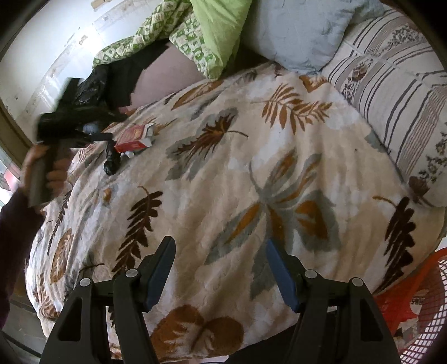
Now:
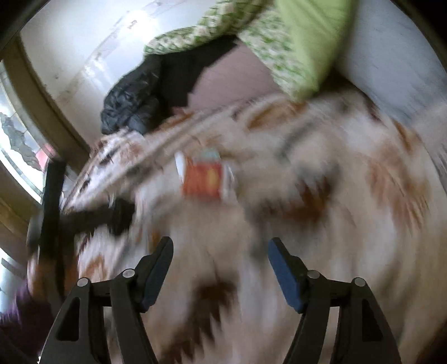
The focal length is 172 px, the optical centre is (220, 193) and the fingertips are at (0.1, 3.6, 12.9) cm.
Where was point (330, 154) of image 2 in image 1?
[229, 104]
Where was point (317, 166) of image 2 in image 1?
[217, 113]
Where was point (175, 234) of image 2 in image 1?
[121, 185]
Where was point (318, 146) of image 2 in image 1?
[220, 102]
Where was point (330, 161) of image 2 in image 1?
[228, 108]
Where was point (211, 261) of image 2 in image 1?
[144, 190]
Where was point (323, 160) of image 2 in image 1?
[223, 108]
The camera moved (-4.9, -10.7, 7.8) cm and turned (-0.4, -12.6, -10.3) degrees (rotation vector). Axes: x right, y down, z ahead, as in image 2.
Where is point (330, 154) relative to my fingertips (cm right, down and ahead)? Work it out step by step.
Same point in image 1: (229, 104)
Lens distortion: too large to triangulate
Depth by eye ≈ 21.3 cm
Right of the camera ≈ 16.4 cm
Down from the camera ≈ -5.8 cm
From the fingertips = (right, down, depth) − fingertips = (16.4, -5.8, 21.3) − (0.1, 3.6, 12.9) = (16.3, -9.4, 8.4) cm
Would closing now pinch that exact spot? no
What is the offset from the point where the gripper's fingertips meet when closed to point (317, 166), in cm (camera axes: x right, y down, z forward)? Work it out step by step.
Same point in image 1: (217, 113)
Lens distortion: too large to triangulate
Depth by eye ≈ 21.1 cm
Right of the camera ≈ 13.6 cm
Down from the camera ≈ -3.7 cm
From the fingertips = (right, down, depth) − fingertips = (13.6, -3.7, 21.1) − (0.1, 3.6, 12.9) = (13.5, -7.3, 8.2) cm
Would closing now pinch that exact spot? no
